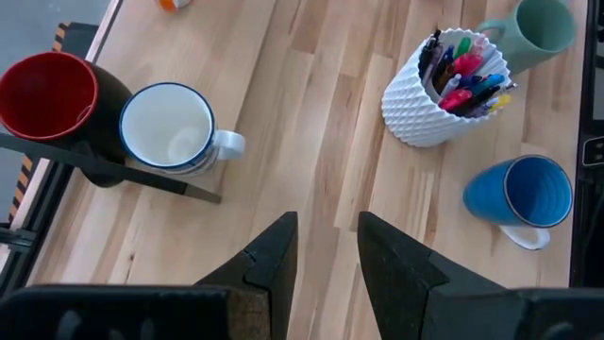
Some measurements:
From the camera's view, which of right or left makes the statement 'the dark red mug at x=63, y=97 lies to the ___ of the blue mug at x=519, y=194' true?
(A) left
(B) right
(A)
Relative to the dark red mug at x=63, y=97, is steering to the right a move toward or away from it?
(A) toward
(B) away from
(B)
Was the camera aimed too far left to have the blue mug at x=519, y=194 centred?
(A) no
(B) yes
(B)
